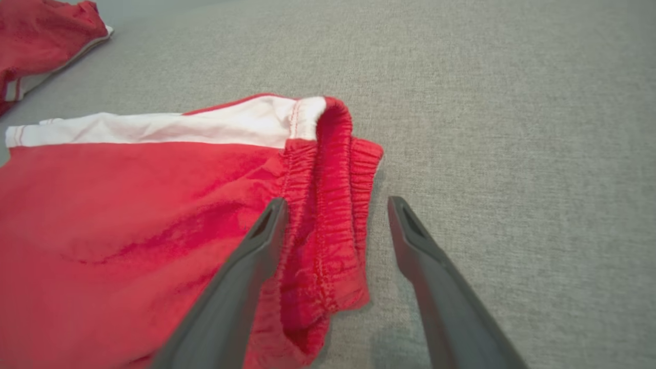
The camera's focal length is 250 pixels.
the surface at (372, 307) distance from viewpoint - 0.12 metres
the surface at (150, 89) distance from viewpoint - 0.23 metres
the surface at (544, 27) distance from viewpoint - 0.18 metres
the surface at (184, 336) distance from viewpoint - 0.06 metres
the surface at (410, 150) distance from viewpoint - 0.15 metres
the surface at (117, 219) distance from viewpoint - 0.14 metres
